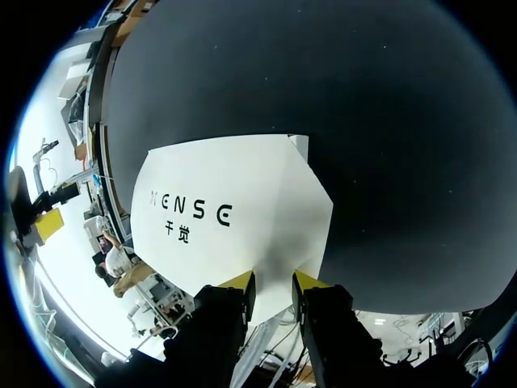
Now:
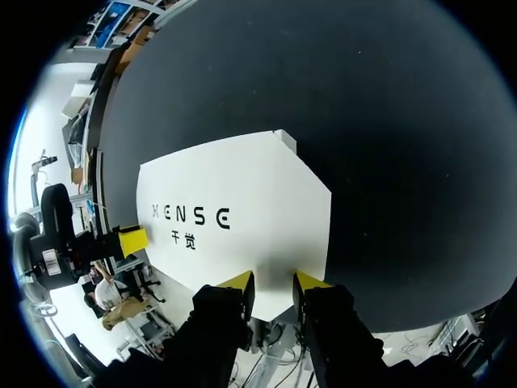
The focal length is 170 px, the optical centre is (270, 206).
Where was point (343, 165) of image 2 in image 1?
[351, 169]
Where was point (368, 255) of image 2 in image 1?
[364, 251]
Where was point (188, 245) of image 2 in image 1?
moved
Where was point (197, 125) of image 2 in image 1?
[202, 113]
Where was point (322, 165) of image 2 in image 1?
[330, 167]
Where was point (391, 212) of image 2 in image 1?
[390, 217]
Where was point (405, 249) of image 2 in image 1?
[397, 250]
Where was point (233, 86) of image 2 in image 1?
[238, 72]
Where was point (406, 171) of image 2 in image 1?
[411, 183]
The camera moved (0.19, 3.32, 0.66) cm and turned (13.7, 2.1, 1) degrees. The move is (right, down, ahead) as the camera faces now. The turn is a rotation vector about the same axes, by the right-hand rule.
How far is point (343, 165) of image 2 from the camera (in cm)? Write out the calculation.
In image 1: (351, 169)
Lens distortion: too large to triangulate
Depth by eye: about 12.6 cm
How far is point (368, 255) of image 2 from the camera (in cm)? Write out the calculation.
In image 1: (364, 251)
Lens distortion: too large to triangulate
Depth by eye: about 12.8 cm
